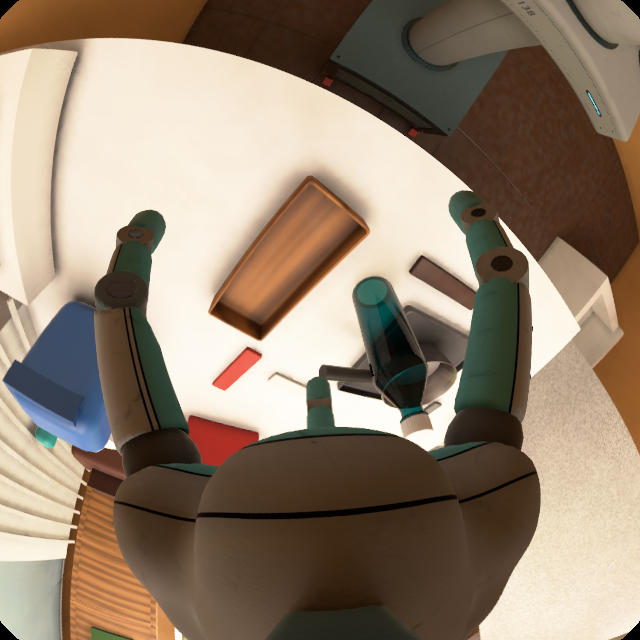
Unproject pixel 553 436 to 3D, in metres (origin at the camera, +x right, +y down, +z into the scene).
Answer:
(1.304, 0.651, 0.967)

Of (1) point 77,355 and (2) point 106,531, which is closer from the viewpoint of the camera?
(1) point 77,355

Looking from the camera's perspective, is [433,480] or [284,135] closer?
[433,480]

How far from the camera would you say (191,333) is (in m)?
0.405

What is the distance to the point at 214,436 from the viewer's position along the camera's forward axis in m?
0.568

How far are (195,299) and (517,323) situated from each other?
1.267 feet

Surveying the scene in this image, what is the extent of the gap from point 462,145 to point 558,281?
1.019 m

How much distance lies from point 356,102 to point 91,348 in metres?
1.154

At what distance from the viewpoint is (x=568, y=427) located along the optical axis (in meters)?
0.902

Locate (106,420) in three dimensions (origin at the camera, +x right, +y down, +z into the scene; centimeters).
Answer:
(-31.4, 14.8, 28.1)

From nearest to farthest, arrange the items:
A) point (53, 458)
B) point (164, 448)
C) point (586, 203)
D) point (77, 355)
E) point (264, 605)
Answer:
point (264, 605) → point (164, 448) → point (77, 355) → point (53, 458) → point (586, 203)

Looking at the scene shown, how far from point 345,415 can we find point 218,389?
29.9 centimetres

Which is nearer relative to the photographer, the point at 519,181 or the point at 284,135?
the point at 284,135

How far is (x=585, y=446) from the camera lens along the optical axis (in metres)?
0.760

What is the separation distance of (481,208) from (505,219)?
1490mm

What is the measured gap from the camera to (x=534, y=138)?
0.816m

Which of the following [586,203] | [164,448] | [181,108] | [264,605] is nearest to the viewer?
[264,605]

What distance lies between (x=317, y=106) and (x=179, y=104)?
15.2 cm

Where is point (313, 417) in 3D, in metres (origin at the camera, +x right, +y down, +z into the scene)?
(-0.005, 0.072, 0.187)

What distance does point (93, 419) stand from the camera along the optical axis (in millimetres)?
242

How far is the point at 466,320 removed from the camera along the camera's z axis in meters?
0.424

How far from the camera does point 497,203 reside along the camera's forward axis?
42.67 inches

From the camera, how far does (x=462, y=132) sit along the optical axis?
862 millimetres
